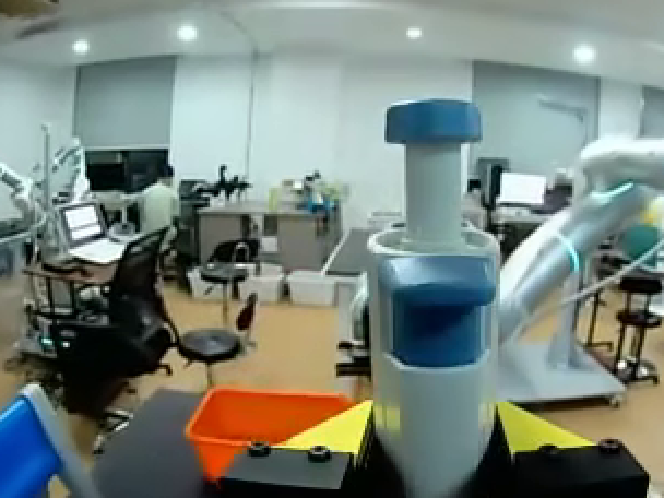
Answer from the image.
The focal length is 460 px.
need distance the spot at (536, 160) to the blue plunger located at (431, 322)

5.75 meters or so.

how far the spot at (330, 5) from the spot at (175, 36)

1.89 meters

What distance is the blue plunger located at (431, 322) from the camera at?

Depth: 0.08 meters.

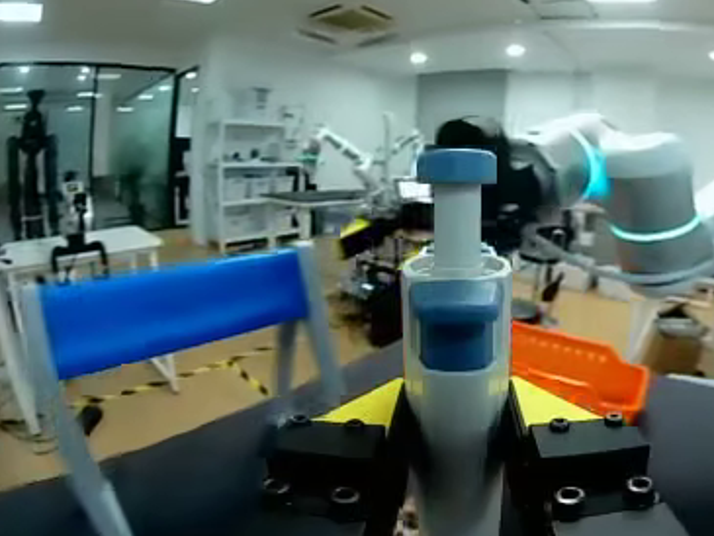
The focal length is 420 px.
need distance the spot at (701, 134) to the pipette located at (456, 405)

5.37 meters or so.

how far the spot at (660, 122) from the spot at (98, 184)

7.26 meters

What distance is the spot at (701, 134) from the camera at?

Depth: 3.41 meters.

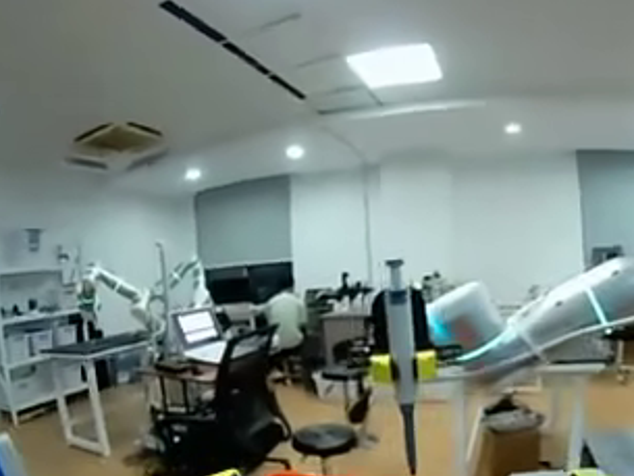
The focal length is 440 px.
need distance the pipette located at (400, 341) to the spot at (213, 42)

2.67 meters or so.

how far the spot at (356, 44) from the spot at (302, 327)

3.08 meters

What distance is the spot at (213, 42) from the camera at?

Depth: 2.57 meters.

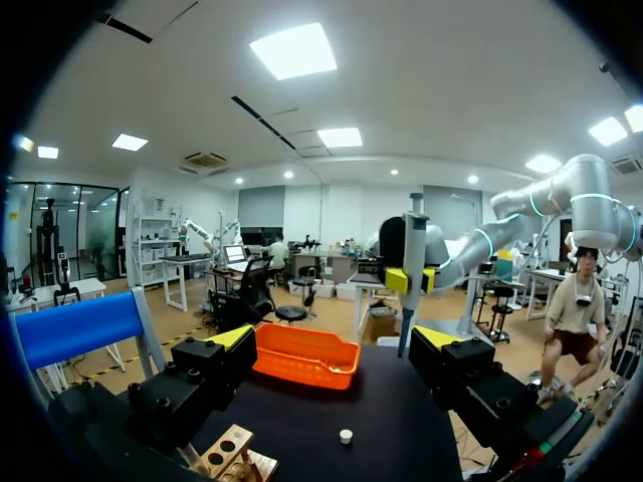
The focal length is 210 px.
need distance the spot at (414, 421) to the pipette located at (412, 271)

0.34 meters or so.

how far the spot at (225, 176) from the spot at (287, 351)

4.80 meters

What distance is the spot at (358, 425) from the camera at?

Depth: 0.32 meters.

